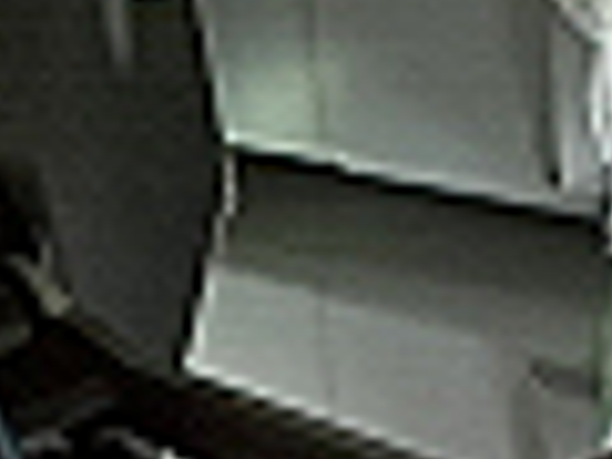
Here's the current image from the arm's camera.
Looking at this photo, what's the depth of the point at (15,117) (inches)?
24.6
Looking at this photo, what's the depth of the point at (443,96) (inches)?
29.9
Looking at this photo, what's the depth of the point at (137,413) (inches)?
17.2
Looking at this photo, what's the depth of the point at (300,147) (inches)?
35.2
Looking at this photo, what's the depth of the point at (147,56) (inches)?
28.4
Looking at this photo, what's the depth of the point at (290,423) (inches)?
15.7
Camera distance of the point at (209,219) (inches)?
30.8
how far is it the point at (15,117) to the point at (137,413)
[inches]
11.0
